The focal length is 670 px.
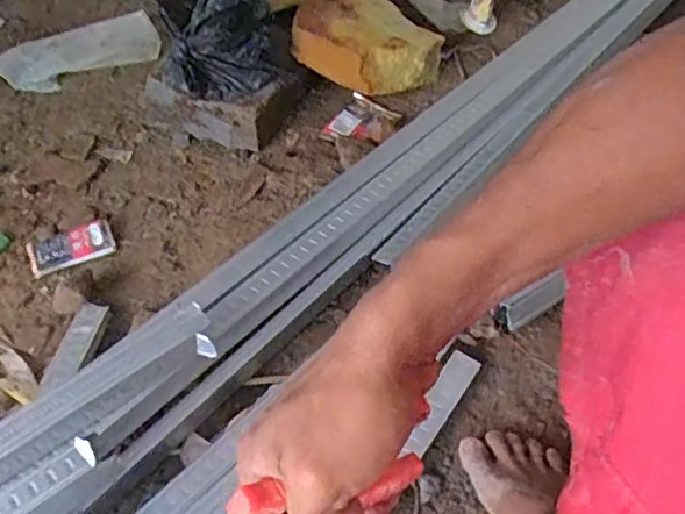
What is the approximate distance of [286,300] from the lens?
777 millimetres

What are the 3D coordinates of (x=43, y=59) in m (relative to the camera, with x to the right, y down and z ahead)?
(-0.497, -0.329, 1.140)

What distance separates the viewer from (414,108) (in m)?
1.069

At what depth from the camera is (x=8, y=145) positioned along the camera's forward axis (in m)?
1.042

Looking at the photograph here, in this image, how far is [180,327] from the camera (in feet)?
2.204

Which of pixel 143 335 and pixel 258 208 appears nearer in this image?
pixel 143 335

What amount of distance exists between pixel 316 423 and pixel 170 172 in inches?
31.34

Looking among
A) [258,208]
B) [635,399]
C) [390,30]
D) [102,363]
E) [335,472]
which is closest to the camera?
[335,472]

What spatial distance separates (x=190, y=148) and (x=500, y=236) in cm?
83.0

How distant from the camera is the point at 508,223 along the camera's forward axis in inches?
10.82

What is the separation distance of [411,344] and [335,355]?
3.2 cm

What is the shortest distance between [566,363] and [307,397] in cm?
19.0

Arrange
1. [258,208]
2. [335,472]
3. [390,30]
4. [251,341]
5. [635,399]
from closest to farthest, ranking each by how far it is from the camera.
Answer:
[335,472]
[635,399]
[251,341]
[258,208]
[390,30]

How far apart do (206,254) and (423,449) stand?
38.7 centimetres

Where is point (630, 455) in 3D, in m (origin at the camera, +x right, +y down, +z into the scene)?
(0.154, 0.106, 0.351)

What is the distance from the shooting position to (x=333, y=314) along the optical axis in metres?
0.813

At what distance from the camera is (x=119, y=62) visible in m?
1.140

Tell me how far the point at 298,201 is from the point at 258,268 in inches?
8.31

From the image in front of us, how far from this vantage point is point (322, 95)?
1.045m

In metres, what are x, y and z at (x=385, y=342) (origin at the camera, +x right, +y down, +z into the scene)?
(0.017, 0.035, 0.270)

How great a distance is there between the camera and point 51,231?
3.105 ft

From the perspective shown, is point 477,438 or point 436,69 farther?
point 436,69

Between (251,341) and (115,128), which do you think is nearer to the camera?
(251,341)
